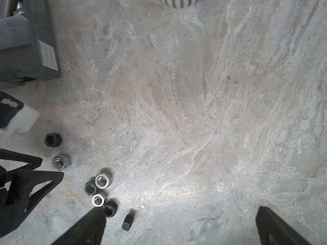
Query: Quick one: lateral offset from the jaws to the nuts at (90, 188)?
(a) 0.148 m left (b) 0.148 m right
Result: (a) 0.148 m left
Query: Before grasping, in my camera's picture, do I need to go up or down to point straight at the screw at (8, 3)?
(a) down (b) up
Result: (b) up
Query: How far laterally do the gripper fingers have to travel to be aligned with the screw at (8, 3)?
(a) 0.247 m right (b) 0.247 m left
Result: (b) 0.247 m left
